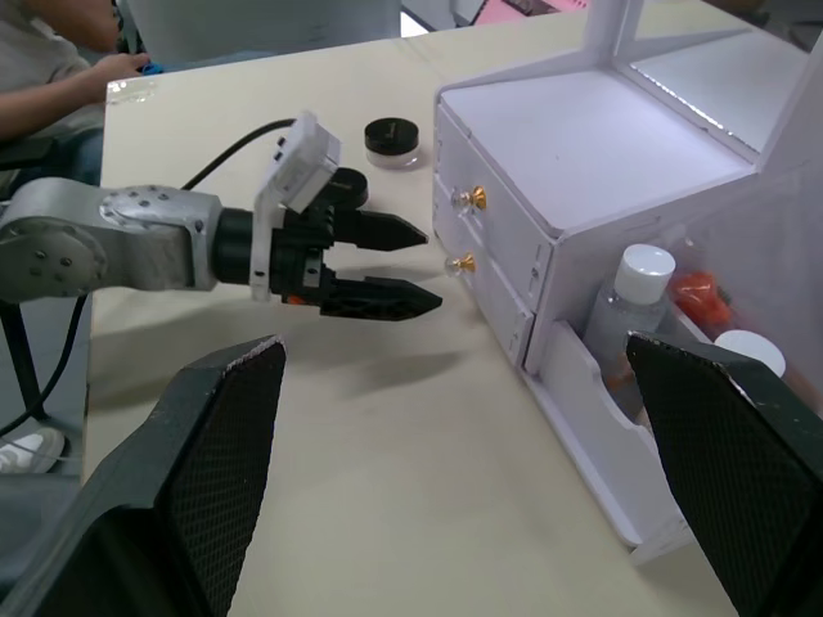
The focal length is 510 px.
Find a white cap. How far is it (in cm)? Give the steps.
Position in the image: (647, 266)
Opposite edges: (635, 302), (653, 247)
Apparent size = √((653 - 635)² + (302 - 247)²) = 58 px
Real size ≈ 2.7 cm
Distance = focal length · real size / apparent size = 510 · 2.7 / 58 = 23.7 cm
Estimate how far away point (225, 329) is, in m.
0.351
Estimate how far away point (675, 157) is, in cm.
26.5
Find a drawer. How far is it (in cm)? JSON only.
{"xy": [509, 318], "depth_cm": 30.5}
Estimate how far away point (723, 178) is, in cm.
24.3
